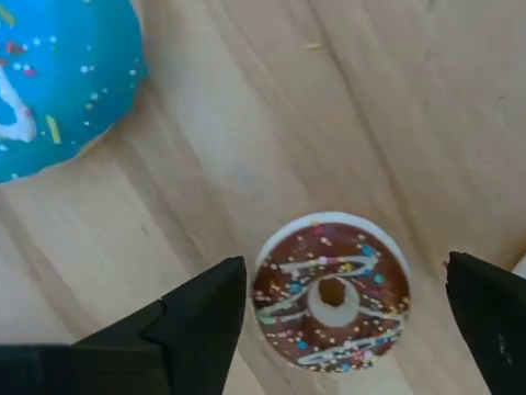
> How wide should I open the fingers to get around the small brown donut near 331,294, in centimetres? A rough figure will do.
approximately 4 centimetres
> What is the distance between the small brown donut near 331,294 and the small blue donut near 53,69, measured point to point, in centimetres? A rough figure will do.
approximately 9 centimetres
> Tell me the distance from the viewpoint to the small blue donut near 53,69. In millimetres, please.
approximately 76 millimetres
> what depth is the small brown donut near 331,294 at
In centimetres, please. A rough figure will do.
approximately 10 centimetres
